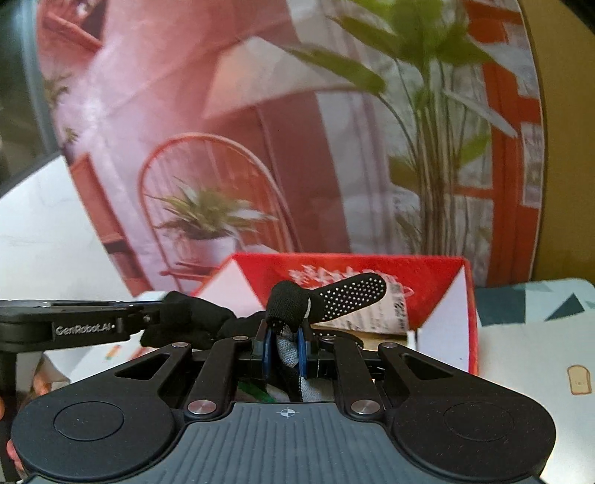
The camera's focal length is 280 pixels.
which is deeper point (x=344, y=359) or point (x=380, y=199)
point (x=380, y=199)
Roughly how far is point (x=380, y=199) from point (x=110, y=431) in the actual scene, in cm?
48.6 centimeters
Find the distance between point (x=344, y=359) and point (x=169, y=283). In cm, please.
83.3 centimeters
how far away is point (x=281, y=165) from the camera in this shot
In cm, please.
48.5 centimeters
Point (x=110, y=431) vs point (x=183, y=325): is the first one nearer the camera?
yes
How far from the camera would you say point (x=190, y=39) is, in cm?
37.9 centimeters
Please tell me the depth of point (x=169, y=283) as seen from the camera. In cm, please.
82.0 centimeters
